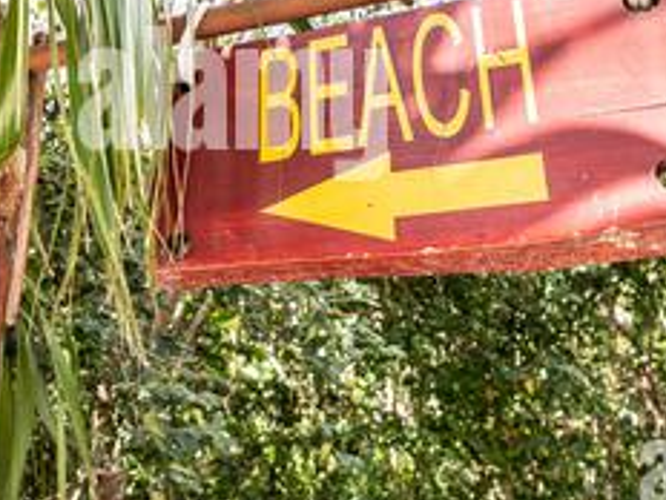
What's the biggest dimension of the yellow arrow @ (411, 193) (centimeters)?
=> About 30 centimetres.
